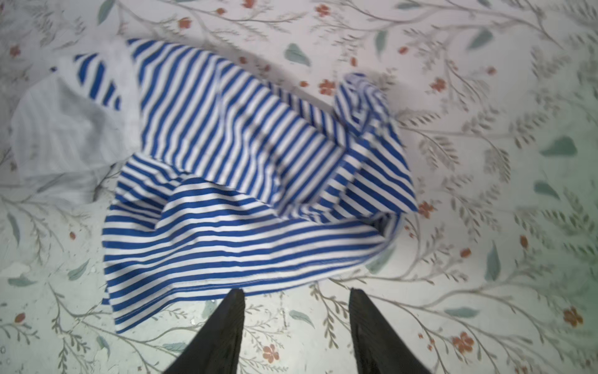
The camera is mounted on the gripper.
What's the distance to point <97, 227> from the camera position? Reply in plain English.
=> From the viewpoint of this photo, point <97, 227> is 21.2 cm away.
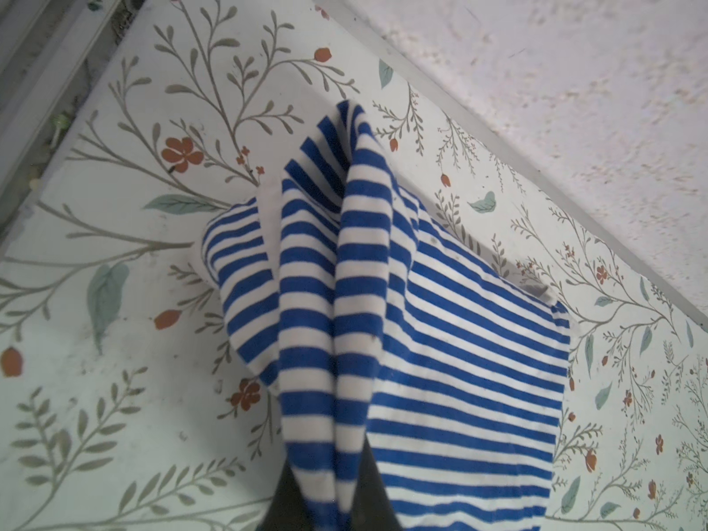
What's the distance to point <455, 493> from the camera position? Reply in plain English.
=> From the viewpoint of this photo, point <455, 493> is 14.9 cm away.
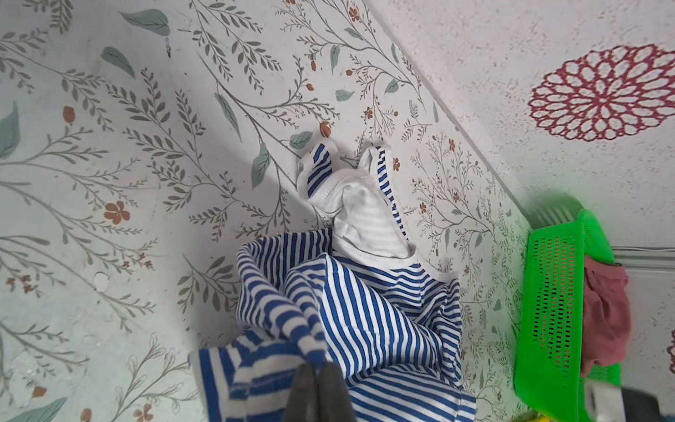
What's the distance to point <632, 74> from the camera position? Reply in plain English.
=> From the viewpoint of this photo, point <632, 74> is 40.0 cm away.
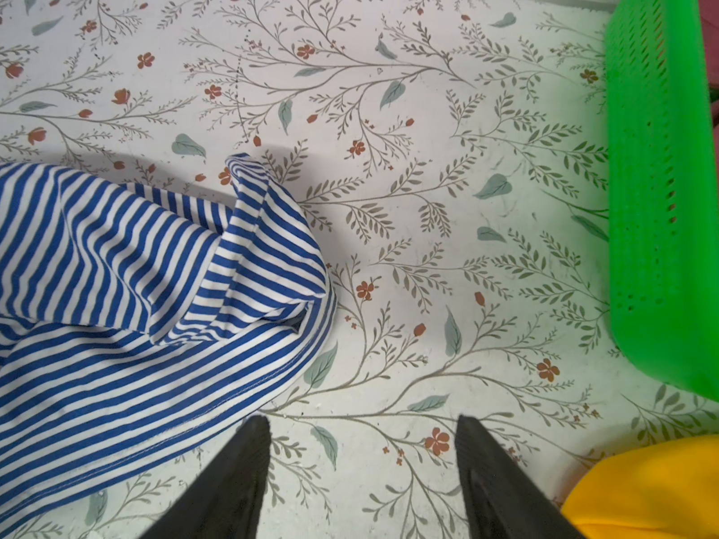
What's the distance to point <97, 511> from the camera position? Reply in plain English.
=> From the viewpoint of this photo, point <97, 511> is 19.8 cm away.
